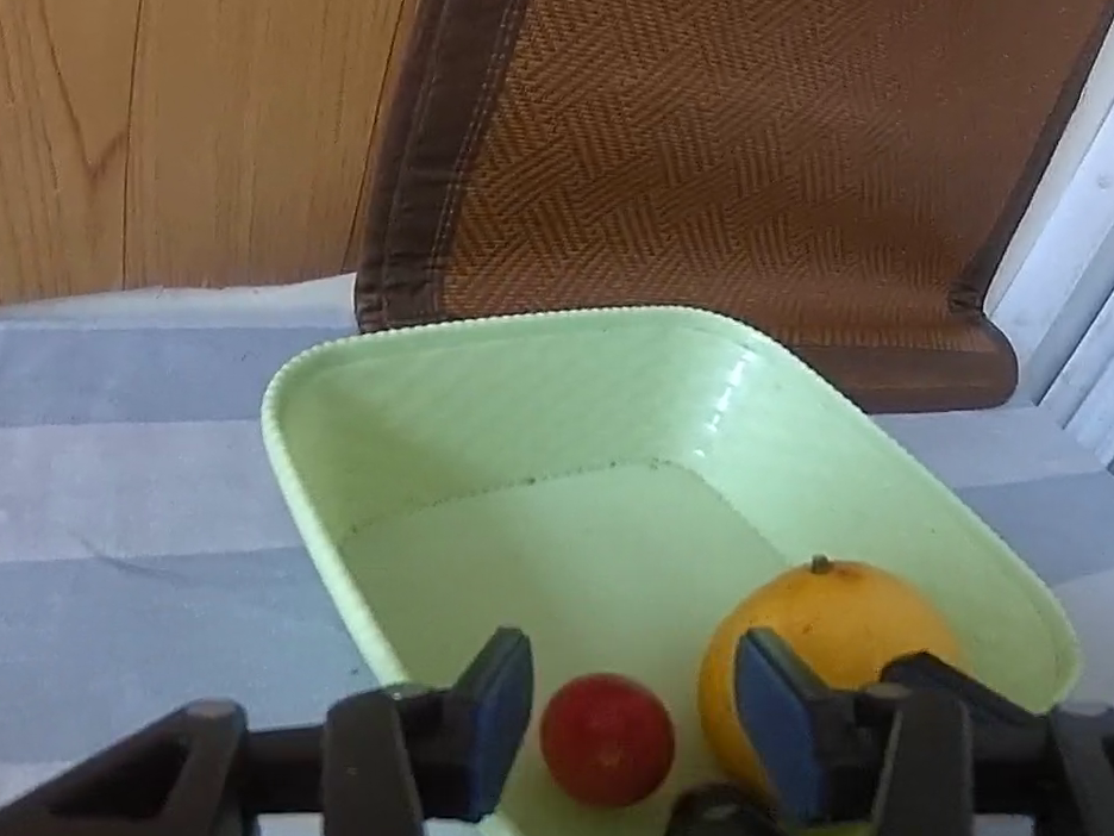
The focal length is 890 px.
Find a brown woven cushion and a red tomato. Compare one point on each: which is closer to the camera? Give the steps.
Brown woven cushion: pixel (745, 43), depth ≈ 32.2 cm
Red tomato: pixel (608, 740), depth ≈ 17.3 cm
Depths: 17.3 < 32.2
Closer to the camera: red tomato
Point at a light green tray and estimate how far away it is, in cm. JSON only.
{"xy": [412, 370], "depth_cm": 22.9}
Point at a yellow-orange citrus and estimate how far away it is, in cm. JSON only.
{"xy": [852, 615], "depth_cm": 18.3}
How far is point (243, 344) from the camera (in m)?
0.292
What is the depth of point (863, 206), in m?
0.419
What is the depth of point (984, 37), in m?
0.375
